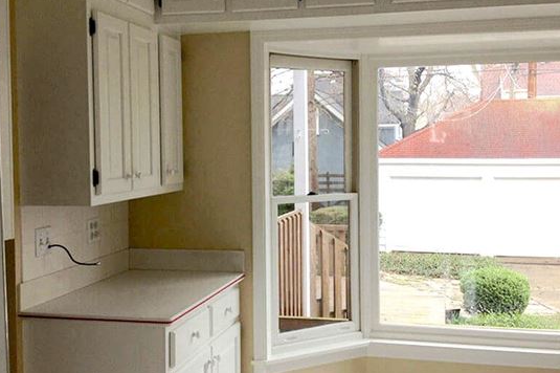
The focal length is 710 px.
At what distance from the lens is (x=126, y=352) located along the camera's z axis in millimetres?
2616

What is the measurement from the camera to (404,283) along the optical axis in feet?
12.9

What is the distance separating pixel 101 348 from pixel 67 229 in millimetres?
654

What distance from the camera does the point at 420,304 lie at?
392 centimetres

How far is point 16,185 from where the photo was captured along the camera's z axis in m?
2.75

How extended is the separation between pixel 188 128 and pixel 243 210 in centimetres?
50

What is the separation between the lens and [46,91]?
274cm

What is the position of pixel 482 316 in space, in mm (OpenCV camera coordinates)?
(1096, 707, 3835)

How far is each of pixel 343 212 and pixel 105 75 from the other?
1.61 meters

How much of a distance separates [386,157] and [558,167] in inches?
35.5

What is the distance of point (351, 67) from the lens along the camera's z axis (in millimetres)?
3898

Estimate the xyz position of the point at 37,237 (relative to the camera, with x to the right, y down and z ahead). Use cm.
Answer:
(-95, 20, 283)

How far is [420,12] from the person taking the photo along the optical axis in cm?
303

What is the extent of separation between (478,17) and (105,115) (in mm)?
1704

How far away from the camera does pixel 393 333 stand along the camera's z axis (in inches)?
154

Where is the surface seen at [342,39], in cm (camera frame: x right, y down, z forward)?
(30, -71, 347)

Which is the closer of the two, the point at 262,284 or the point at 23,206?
the point at 23,206

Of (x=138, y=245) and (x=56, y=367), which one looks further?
(x=138, y=245)

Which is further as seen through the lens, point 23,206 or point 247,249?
point 247,249

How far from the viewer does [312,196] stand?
3772 millimetres

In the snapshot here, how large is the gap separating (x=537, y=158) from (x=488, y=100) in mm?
406
